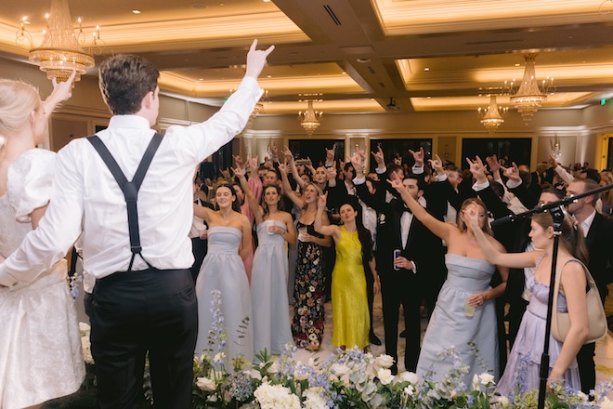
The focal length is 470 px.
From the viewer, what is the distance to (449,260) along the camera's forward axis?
3.12 m

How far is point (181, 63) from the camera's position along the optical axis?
332 inches

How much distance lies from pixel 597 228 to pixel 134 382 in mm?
3070

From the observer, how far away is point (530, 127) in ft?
48.8

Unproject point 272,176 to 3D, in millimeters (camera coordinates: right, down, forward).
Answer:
(-395, -330, 5531)

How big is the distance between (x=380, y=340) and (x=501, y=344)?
149 cm

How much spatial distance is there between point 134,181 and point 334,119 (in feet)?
51.4

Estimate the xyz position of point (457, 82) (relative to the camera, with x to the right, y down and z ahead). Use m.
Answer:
(3.60, -2.91, 11.30)

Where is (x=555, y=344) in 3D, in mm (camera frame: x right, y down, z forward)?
(1277, 716, 2428)

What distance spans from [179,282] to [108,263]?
211mm

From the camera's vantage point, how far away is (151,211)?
137cm

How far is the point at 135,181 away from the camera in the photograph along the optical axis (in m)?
1.36

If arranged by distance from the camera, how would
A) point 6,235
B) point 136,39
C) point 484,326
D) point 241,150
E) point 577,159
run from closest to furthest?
point 6,235 → point 484,326 → point 136,39 → point 577,159 → point 241,150

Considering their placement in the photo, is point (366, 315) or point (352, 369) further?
point (366, 315)

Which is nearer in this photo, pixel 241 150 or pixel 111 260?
pixel 111 260

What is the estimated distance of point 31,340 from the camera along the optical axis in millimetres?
1645

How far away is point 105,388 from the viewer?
1481 mm

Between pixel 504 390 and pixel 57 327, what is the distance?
2315 millimetres

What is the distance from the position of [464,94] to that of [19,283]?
11659 mm

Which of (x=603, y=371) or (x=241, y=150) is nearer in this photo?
(x=603, y=371)

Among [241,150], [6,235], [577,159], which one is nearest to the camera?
[6,235]

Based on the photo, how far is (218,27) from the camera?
23.7ft

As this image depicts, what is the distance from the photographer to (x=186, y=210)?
4.92ft
